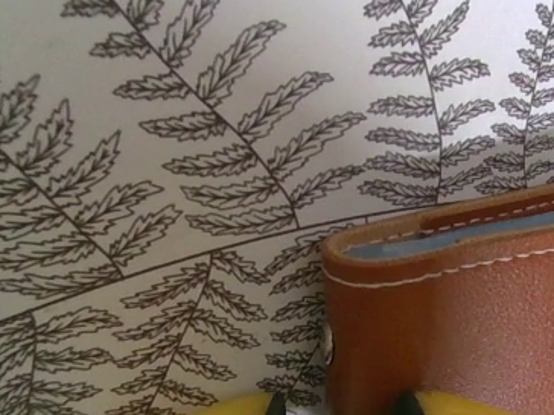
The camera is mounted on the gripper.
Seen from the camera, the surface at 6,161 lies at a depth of 0.069 m.
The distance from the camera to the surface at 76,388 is 0.081 m.
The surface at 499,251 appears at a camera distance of 0.083 m.
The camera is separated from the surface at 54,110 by 0.069 m.
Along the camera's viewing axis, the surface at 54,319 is 0.077 m out.
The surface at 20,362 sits 0.077 m from the camera.
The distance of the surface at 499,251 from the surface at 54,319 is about 0.061 m.
